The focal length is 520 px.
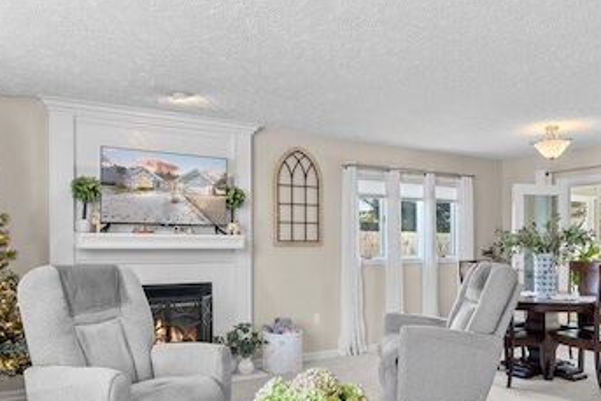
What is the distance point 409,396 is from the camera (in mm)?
3384

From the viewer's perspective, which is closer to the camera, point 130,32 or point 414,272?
point 130,32

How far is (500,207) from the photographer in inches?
270

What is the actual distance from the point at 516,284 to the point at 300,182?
246 cm

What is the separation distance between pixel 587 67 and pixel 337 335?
11.1 feet

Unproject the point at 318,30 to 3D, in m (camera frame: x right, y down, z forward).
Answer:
(0.10, -0.90, 2.96)

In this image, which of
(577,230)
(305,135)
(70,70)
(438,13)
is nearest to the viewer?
(438,13)

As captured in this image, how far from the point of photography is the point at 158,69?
355 cm

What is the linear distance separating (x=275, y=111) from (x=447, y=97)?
1418mm

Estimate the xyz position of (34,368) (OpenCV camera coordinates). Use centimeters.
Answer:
(-131, 83, 248)

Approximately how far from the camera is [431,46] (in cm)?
317

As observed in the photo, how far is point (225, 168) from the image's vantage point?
489 centimetres

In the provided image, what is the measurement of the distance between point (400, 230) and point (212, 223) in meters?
2.28

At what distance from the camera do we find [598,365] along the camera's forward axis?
3933 millimetres

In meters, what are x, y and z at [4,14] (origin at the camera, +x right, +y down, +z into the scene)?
(-1.50, -0.92, 2.81)

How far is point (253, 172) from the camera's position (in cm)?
508

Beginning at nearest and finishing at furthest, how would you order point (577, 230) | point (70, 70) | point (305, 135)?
point (70, 70)
point (577, 230)
point (305, 135)

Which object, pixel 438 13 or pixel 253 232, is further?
pixel 253 232

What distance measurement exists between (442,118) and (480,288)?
1.65m

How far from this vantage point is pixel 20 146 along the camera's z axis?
412 centimetres

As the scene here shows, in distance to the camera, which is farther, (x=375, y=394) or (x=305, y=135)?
(x=305, y=135)

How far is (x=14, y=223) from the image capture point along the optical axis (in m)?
4.01

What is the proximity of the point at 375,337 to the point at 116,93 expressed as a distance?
3631mm
